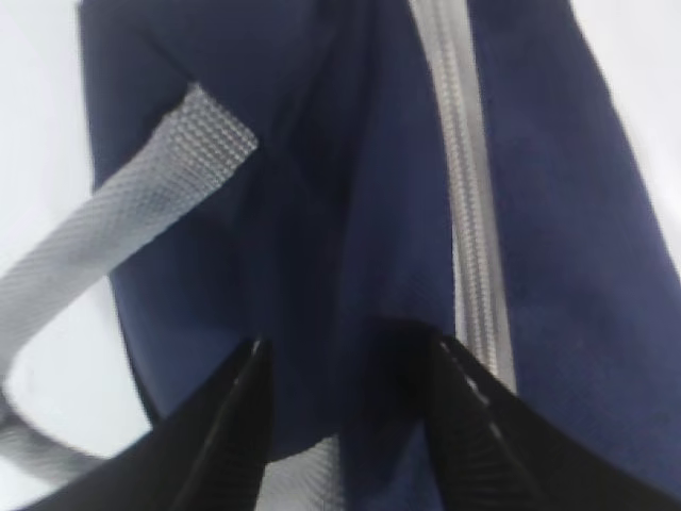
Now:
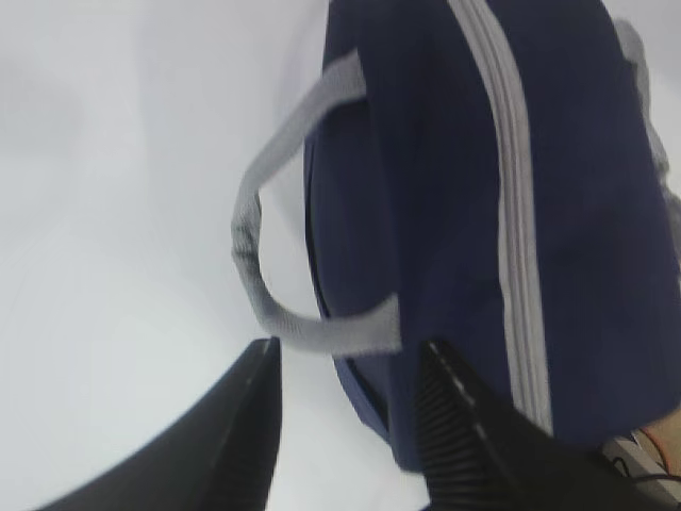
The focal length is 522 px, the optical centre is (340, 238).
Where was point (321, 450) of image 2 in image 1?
out of view
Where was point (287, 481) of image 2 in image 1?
out of view
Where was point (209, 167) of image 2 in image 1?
out of view
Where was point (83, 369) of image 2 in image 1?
out of view
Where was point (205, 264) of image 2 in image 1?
out of view
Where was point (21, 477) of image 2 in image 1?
out of view
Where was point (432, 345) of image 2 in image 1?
on the gripper
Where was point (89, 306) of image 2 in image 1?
out of view
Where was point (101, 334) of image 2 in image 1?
out of view
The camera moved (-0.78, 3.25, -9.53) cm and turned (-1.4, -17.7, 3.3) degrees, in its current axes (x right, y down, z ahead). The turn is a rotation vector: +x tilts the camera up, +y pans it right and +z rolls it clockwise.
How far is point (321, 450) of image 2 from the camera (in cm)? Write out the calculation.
Match in image 1: out of view, so can't triangulate
Depth by eye ≈ 39.0 cm
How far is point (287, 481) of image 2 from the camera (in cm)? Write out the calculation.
Match in image 1: out of view, so can't triangulate
Depth by eye ≈ 38.6 cm
